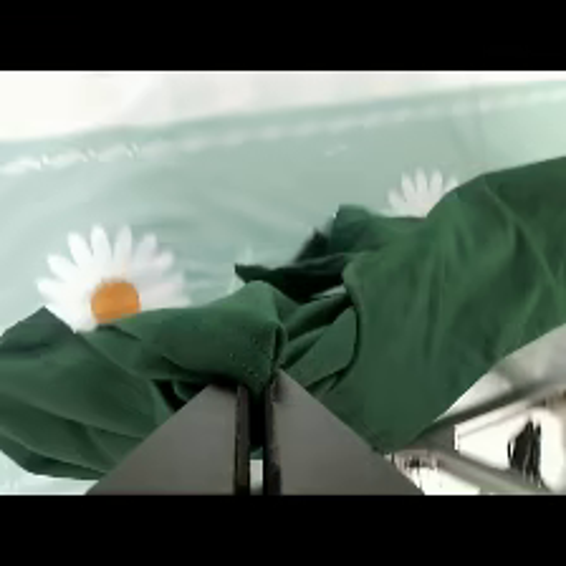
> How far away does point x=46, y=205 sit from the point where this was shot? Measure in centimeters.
I'd say 44.9cm.
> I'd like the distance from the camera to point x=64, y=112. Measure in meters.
Roughly 0.452m.
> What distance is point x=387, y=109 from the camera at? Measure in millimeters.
The depth is 567mm.
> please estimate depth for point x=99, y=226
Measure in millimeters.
Close to 464mm.
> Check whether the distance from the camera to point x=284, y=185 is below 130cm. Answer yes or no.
Yes
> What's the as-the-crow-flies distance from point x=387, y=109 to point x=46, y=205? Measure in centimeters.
My estimate is 31.9cm.
